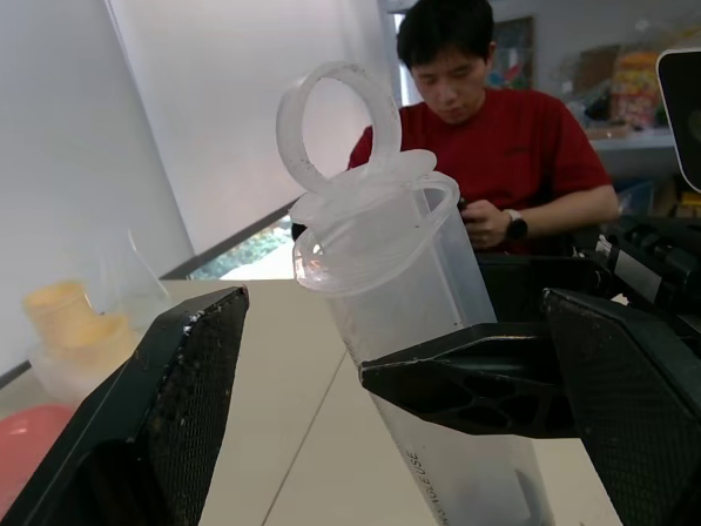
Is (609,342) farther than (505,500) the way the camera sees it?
No

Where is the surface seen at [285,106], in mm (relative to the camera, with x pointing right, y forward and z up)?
(-16, 118, 40)

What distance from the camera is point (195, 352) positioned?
73 mm

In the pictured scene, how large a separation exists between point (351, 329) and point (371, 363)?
0.036ft

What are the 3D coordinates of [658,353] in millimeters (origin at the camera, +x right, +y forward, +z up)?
(45, 67, -13)

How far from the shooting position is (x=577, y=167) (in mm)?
957

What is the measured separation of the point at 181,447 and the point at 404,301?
6.4cm

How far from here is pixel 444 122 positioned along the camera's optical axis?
103.3 centimetres

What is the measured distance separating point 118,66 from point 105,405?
92.9 centimetres

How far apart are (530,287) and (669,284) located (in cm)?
4.5

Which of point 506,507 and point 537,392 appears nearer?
point 537,392

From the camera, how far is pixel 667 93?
137 mm

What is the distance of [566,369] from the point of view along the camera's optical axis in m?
0.090

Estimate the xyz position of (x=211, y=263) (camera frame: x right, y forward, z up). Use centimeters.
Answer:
(-30.2, 101.1, -0.1)

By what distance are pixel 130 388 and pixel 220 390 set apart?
0.073ft

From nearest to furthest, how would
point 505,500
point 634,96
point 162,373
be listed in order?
point 162,373 < point 505,500 < point 634,96

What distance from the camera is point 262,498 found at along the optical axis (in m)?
0.321

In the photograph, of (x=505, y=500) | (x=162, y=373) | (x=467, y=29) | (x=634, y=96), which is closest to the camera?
(x=162, y=373)

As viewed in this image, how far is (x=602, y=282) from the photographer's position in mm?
143

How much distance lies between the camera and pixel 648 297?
0.122 metres

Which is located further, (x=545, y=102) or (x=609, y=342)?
(x=545, y=102)

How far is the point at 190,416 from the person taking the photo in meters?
0.070

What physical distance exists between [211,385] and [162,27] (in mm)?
1017
